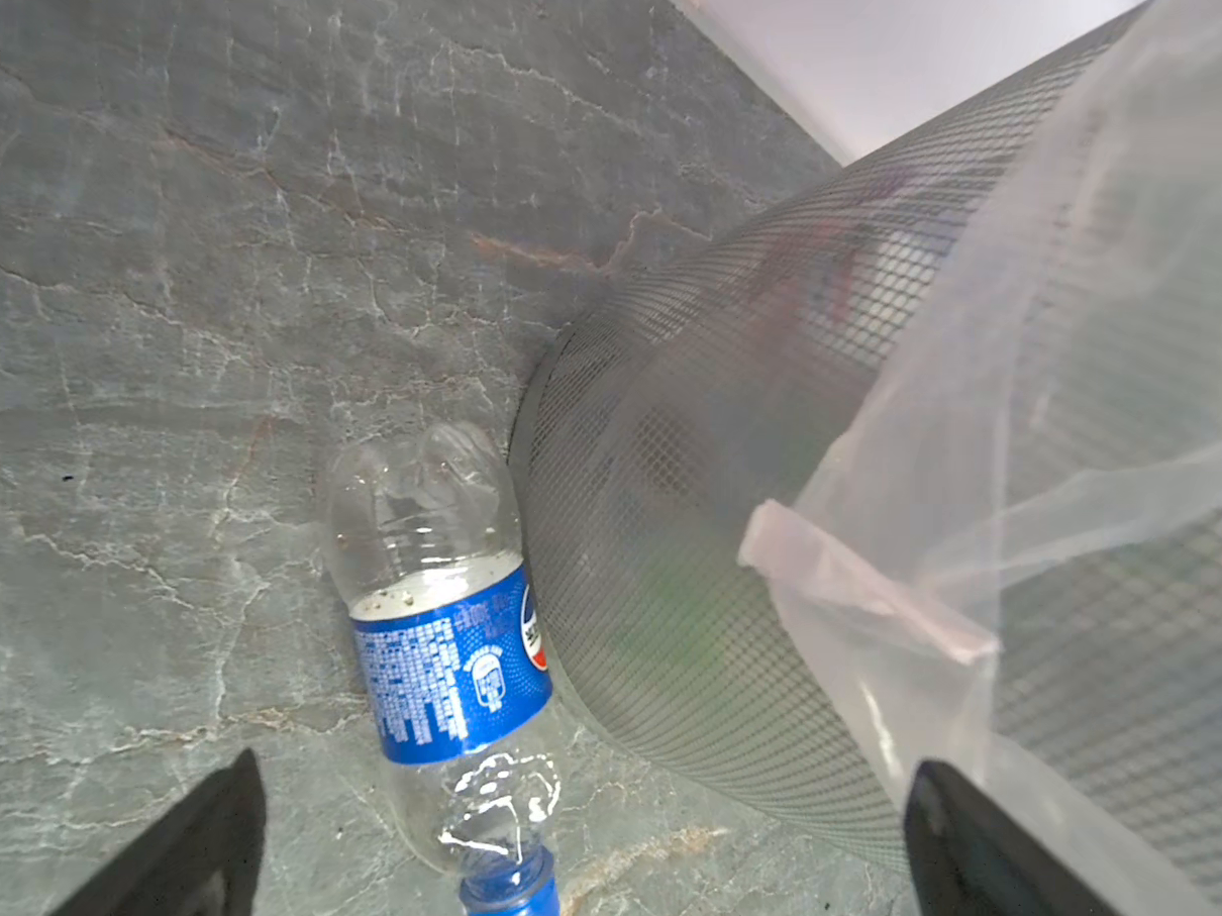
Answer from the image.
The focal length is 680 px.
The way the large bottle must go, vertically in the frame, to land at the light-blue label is down.
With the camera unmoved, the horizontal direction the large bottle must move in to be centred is right.
